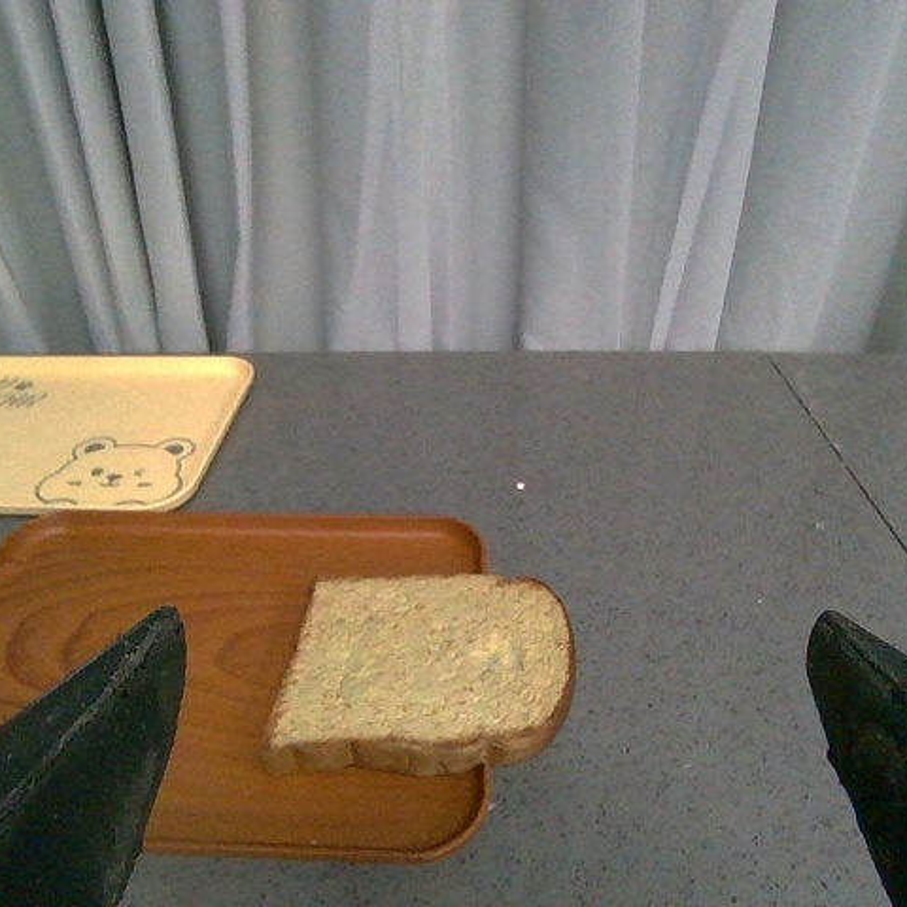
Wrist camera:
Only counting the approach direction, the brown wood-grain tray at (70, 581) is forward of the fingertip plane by 28 centimetres.
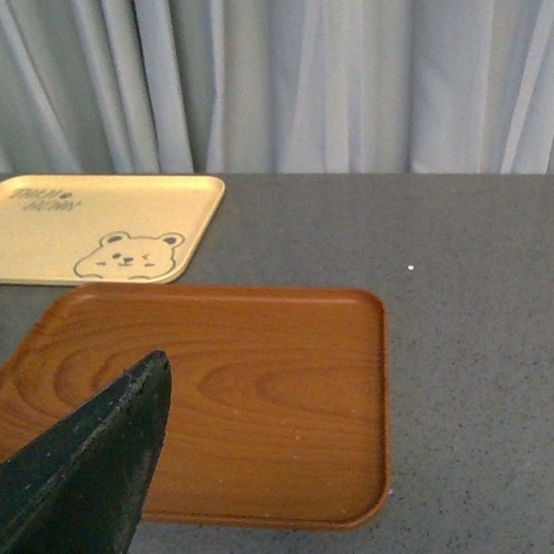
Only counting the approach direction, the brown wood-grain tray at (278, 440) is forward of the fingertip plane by 17 centimetres.
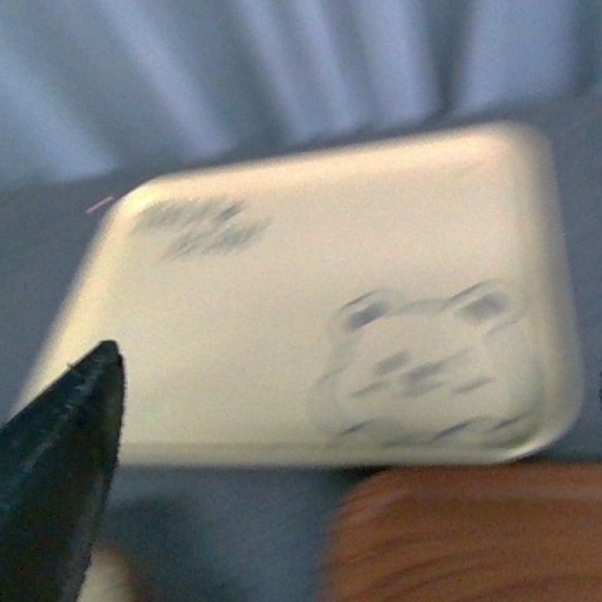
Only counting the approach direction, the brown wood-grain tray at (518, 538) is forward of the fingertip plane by 10 centimetres.
